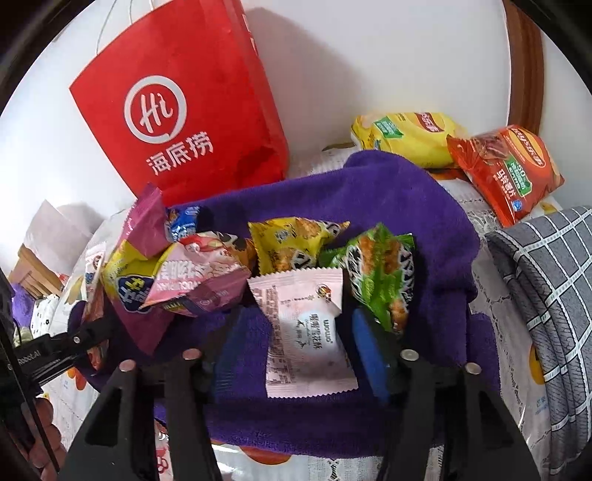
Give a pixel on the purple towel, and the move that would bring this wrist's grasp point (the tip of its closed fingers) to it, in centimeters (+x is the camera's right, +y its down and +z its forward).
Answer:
(389,207), offset (7.2, -7.4, 4.8)

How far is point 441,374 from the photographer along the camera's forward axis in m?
0.062

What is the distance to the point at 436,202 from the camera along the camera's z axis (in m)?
0.139

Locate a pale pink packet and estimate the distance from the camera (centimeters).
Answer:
(296, 292), 12.6 centimeters

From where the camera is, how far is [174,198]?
0.275 m

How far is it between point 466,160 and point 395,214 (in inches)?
4.86

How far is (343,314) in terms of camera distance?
0.418 feet

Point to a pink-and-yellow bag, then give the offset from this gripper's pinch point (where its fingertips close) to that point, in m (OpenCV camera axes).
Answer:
(140, 266), offset (-0.121, -0.025, 0.010)

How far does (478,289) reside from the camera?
0.432 ft

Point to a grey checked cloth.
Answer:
(547,289)

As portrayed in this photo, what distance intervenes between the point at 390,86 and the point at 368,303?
335 millimetres

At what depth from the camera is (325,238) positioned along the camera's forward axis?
0.153 meters

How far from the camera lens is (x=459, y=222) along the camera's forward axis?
0.380 ft

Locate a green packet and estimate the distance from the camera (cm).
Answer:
[381,273], 10.7 cm

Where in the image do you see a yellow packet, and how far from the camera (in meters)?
(292, 241), 0.139 meters

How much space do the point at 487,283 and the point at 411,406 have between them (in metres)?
0.143

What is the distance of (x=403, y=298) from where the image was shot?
110 millimetres

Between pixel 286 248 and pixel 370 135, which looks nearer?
pixel 286 248

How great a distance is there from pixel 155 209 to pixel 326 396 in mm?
184

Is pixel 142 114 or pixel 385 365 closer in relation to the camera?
pixel 385 365

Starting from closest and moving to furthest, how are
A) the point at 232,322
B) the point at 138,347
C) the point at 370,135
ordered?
1. the point at 232,322
2. the point at 138,347
3. the point at 370,135

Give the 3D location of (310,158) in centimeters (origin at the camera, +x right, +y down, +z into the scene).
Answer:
(1.5, -13.9, 31.9)

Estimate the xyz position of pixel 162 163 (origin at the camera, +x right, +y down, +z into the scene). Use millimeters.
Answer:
(-171, -110, 229)
